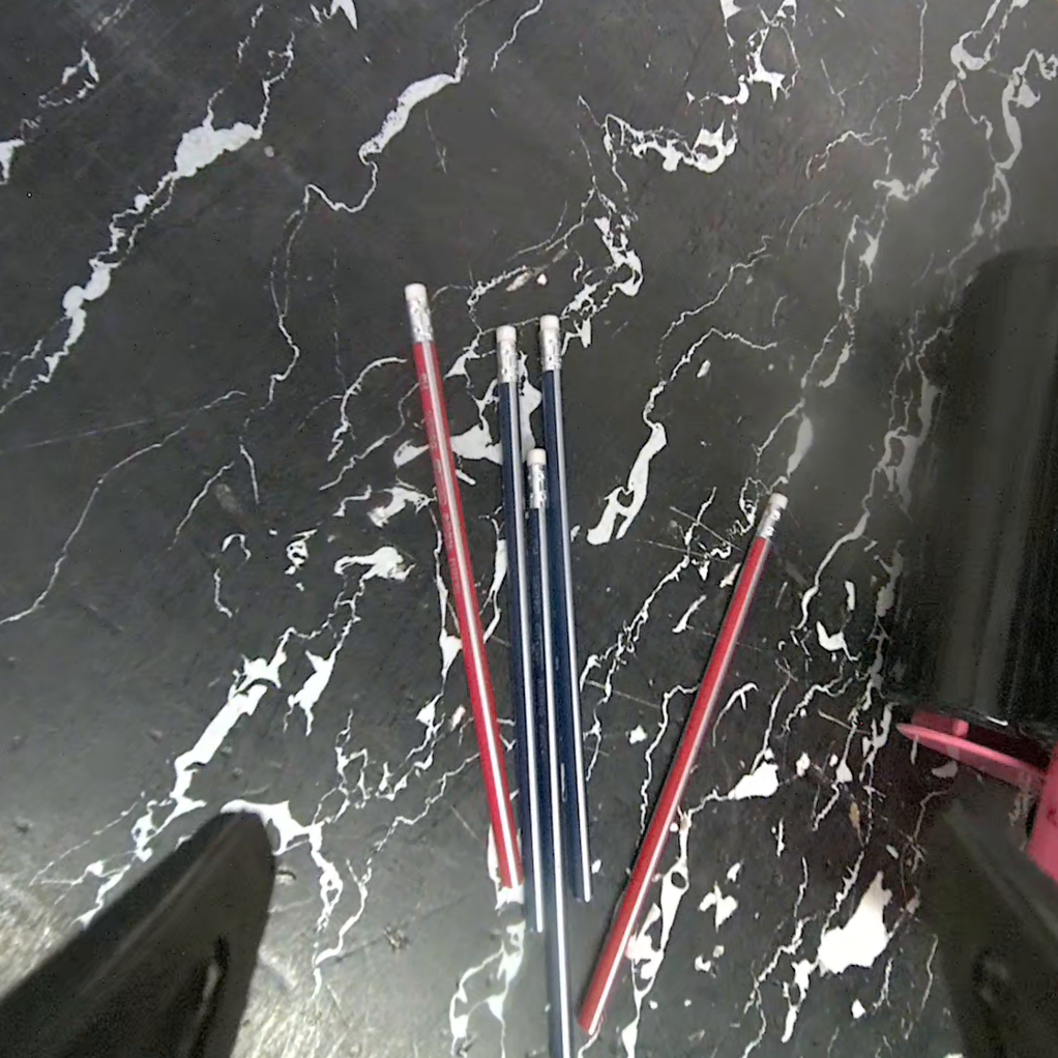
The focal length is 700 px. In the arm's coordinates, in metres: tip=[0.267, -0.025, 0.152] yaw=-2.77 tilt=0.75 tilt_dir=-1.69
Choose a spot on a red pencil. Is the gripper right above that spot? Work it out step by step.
Red pencil: pixel (412, 293)
Going straight down, the gripper lands at: (425, 704)
Gap right in the picture: about -0.011 m
Gap up in the picture: about 0.127 m
Picture right, in the arm's axes = (cos(yaw), sin(yaw)) = (cos(-2.77), sin(-2.77)) = (-0.932, -0.363)
Picture up, in the arm's axes = (-sin(yaw), cos(yaw)) = (0.363, -0.932)
Move = gap right * picture right + gap up * picture up = -0.011 * (-0.932, -0.363) + 0.127 * (0.363, -0.932) = (0.056, -0.114) m
New position = tip + move = (0.267, -0.025) + (0.056, -0.114) = (0.323, -0.139) m
Distance to move = sqrt(0.056^2 + (-0.114)^2) = 0.127 m
Lined up (within 0.02 m)? 0.127 >= 0.02, so no
